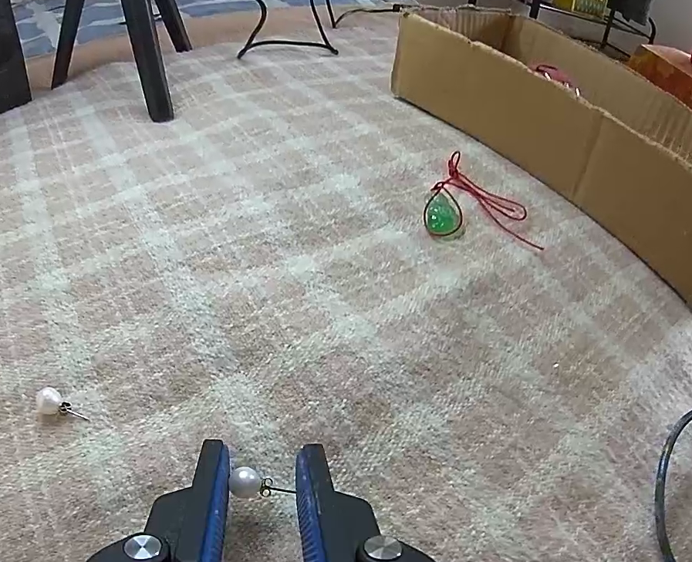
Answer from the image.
distance camera the spot at (484,304)
Answer in meters.
0.182 m
Camera distance of the spot at (86,58), in meters?
0.341 m
Checking: how far is the spot at (306,496) from the spot at (86,58), in meters?
0.409 m
How much distance separates the camera from the spot at (79,434), in meters?
0.120 m
depth of the spot at (306,496)
Answer in meters.
0.093 m
